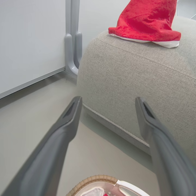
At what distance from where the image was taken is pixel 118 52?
31.5 cm

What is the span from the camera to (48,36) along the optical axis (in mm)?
514

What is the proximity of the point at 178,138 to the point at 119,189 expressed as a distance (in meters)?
0.17

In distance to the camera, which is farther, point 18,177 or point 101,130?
point 101,130

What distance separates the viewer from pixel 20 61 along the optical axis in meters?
0.48

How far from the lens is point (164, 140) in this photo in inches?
2.68

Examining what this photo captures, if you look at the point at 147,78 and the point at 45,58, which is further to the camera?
the point at 45,58

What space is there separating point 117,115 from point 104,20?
0.62 meters

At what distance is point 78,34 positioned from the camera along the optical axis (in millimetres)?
620

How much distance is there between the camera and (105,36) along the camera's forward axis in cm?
35.0

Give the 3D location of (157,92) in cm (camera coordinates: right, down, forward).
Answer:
(13.1, -1.2, 28.2)

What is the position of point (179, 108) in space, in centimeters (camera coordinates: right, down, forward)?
(17.2, 2.1, 26.9)

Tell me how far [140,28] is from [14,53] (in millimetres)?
410

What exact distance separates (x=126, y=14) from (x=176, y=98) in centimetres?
25.0

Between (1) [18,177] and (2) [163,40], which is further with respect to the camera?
(2) [163,40]

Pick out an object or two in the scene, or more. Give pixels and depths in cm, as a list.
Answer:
- seat (175,95): 26.7 cm

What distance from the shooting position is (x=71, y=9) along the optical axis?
0.54m

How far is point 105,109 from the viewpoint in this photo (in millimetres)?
389
